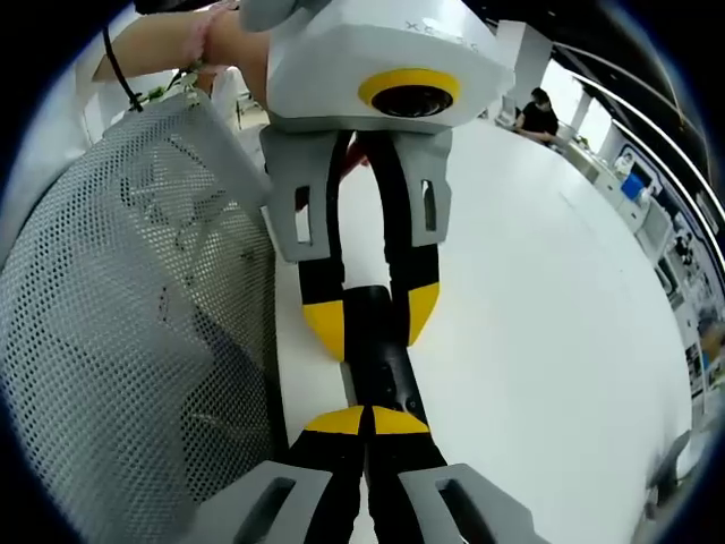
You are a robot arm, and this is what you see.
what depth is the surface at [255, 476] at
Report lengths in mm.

45 millimetres.

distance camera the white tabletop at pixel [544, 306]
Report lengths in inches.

7.4 inches.

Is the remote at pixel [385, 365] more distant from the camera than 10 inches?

No.

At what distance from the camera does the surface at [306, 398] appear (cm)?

13.1 centimetres.

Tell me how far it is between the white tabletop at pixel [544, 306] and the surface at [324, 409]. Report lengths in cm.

21.8 centimetres.

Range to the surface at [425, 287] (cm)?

12.8 centimetres.

